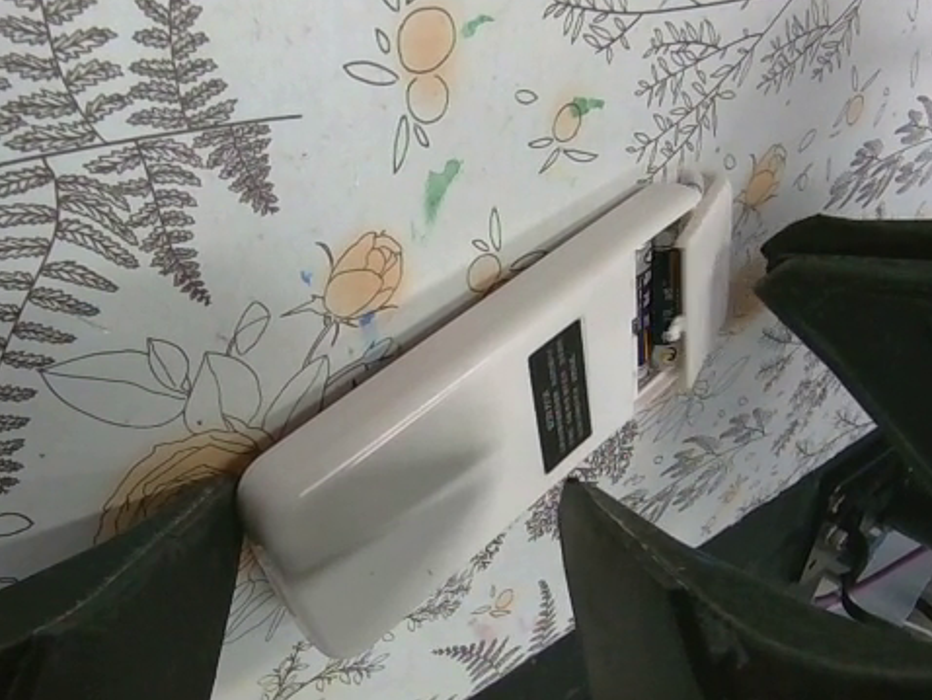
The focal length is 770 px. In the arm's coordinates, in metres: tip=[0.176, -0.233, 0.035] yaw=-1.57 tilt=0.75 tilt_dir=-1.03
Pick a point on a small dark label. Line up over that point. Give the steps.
Small dark label: pixel (558, 365)
Going straight down, the gripper lands at: (398, 495)
Gap right in the picture ~ 0.045 m
Gap up in the picture ~ 0.014 m
Picture right, in the arm's axes = (cos(yaw), sin(yaw)) = (cos(-1.57), sin(-1.57)) = (0.001, -1.000)
Picture up, in the arm's axes = (-sin(yaw), cos(yaw)) = (1.000, 0.001)
Move = gap right * picture right + gap up * picture up = 0.045 * (0.001, -1.000) + 0.014 * (1.000, 0.001) = (0.014, -0.045) m
Goal = tip + move = (0.176, -0.233) + (0.014, -0.045) = (0.190, -0.278) m
Distance to move = sqrt(0.014**2 + (-0.045)**2) = 0.047 m
Lined up already (within 0.02 m)? 0.047 >= 0.02, so no
